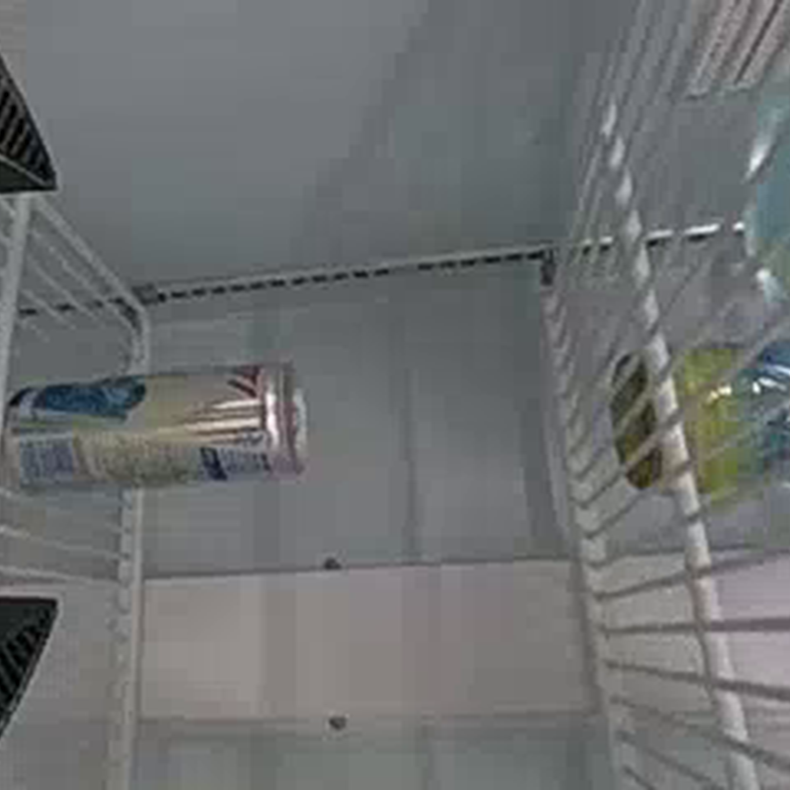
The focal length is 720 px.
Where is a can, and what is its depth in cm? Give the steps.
Position in the image: (179, 426)
Endpoints: (152, 378), (160, 486)
Size in the image = sqrt((160 - 152)^2 + (486 - 378)^2) = 108 px
True size: about 4.8 cm
Distance from the camera = focal length * true size / size in the image = 720 * 4.8 / 108 = 32.0 cm
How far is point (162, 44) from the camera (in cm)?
28.9
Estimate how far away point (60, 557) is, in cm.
47.0
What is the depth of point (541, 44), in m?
0.295
